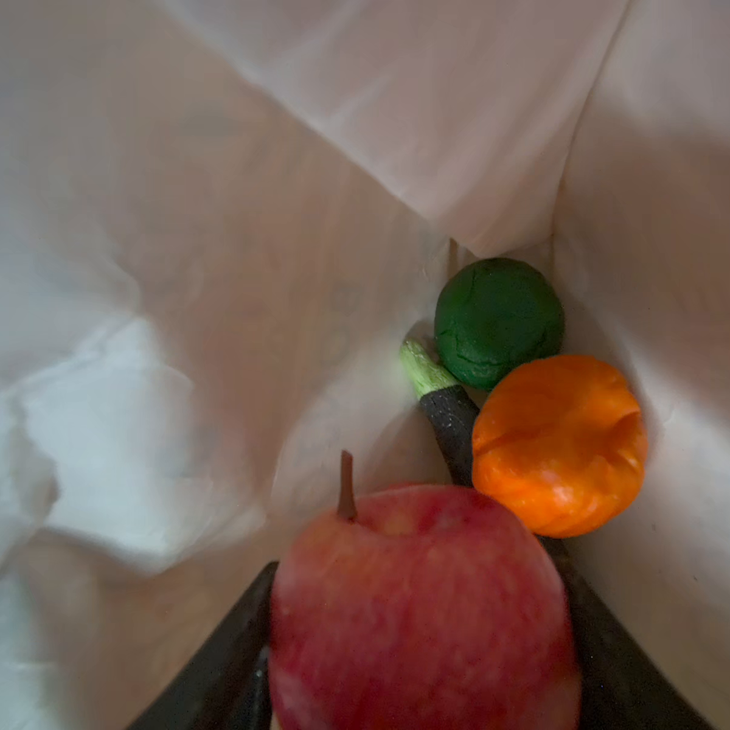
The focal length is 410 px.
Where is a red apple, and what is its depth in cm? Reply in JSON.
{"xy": [424, 627], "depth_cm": 6.6}
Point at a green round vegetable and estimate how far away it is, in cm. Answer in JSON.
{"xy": [500, 310], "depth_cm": 20.1}
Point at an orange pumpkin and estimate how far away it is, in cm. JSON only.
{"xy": [558, 439], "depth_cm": 15.2}
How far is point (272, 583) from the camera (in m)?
0.086
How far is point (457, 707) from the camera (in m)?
0.062
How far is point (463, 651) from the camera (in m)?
0.065
